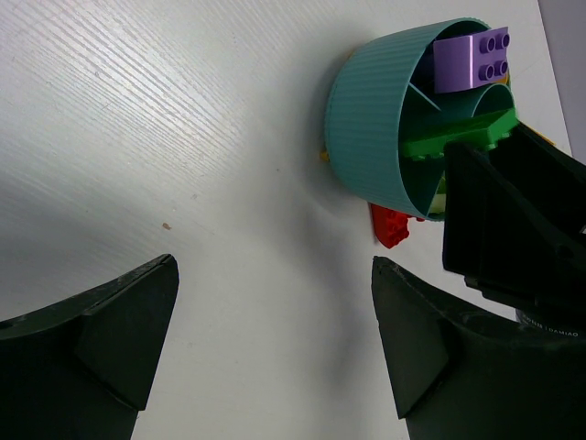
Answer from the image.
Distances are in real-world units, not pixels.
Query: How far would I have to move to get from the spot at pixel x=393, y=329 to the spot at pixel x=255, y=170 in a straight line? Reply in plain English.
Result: It's about 19.8 cm.
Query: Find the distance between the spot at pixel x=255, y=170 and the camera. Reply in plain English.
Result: 29.0 cm or so.
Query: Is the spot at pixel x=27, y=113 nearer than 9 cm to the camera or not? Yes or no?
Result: No
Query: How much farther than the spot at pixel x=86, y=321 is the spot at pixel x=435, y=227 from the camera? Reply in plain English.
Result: The spot at pixel x=435, y=227 sits 38.0 cm further back.
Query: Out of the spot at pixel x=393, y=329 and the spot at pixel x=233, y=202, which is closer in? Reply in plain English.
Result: The spot at pixel x=393, y=329, by the look of it.
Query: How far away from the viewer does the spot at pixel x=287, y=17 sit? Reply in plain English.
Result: The depth is 27.2 cm.
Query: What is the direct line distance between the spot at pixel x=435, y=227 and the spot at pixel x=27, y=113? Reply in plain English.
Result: Straight line: 43.3 cm.
